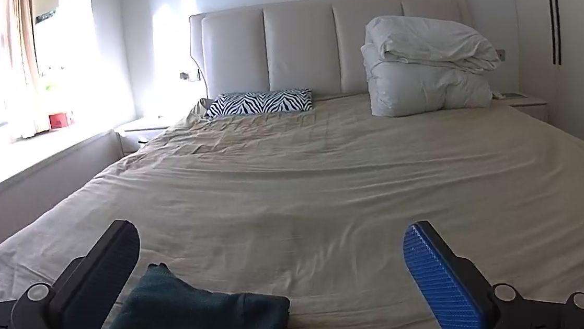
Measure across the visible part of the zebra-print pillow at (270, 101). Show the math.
Physical size ≈ 63.3 cm
Edges: (206, 107), (312, 98)
Size in the image = sqrt((312 - 206)^2 + (107 - 98)^2) = 106 px
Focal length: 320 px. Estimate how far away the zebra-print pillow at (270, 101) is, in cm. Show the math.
Depth = focal length * physical size / size in the image = 320 * 63.3 / 106 = 191.1 cm
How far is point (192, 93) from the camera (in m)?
2.33
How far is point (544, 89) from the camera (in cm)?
147.9
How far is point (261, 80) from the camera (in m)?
2.05
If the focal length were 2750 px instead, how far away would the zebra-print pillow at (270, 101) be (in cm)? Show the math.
Depth = focal length * physical size / size in the image = 2750 * 63.3 / 106 = 1642.2 cm
